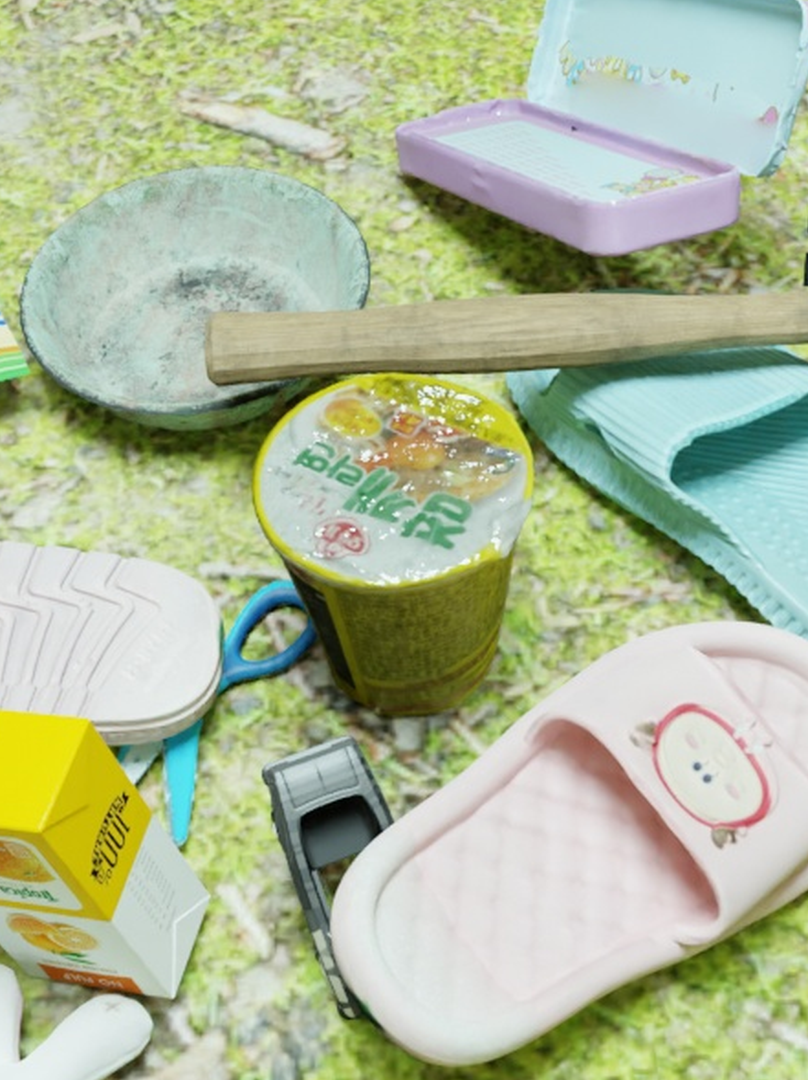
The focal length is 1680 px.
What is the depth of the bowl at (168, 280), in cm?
76.4
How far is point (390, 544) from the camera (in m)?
0.574
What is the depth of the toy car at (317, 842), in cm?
57.5
